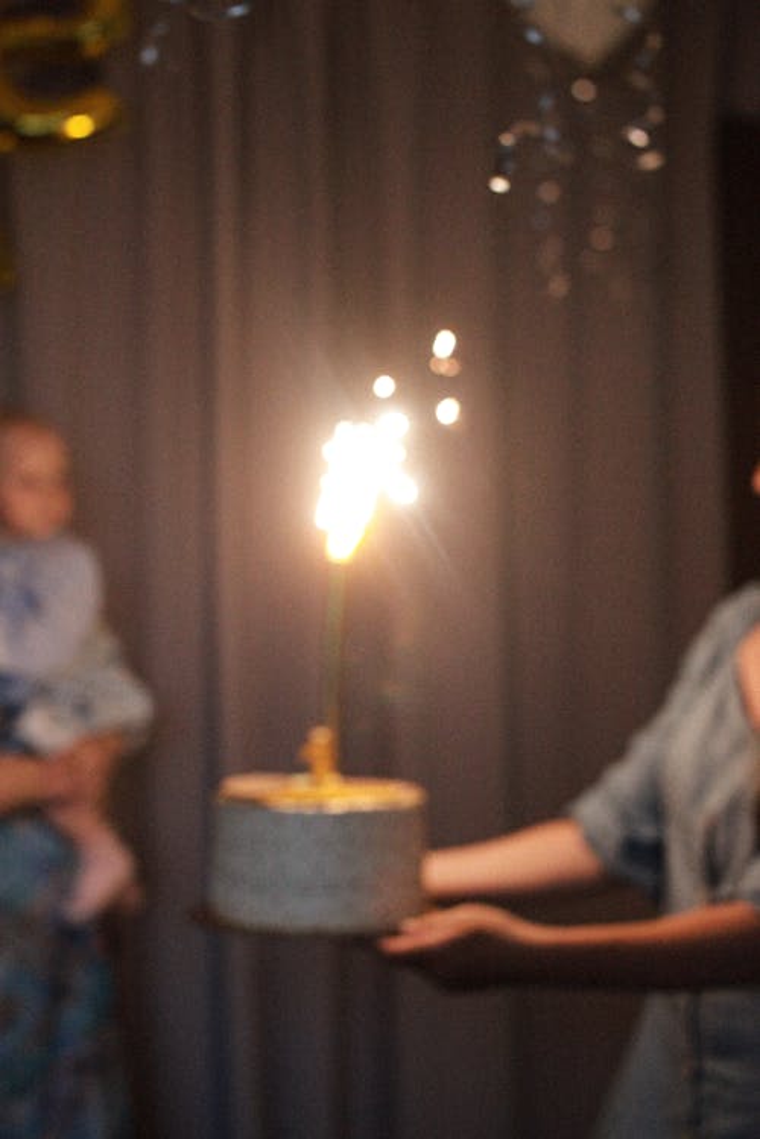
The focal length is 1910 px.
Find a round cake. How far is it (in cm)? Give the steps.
Location: (316, 854)
Edge pixels: (212, 854), (423, 851)
Size in the image = √((423 - 212)² + (854 - 851)²) = 211 px
Real size ≈ 19.0 cm
Distance from the camera = focal length × real size / size in the image = 1910 × 19.0 / 211 = 172.0 cm
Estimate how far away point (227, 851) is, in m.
1.749
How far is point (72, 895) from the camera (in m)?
2.289
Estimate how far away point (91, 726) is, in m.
2.330
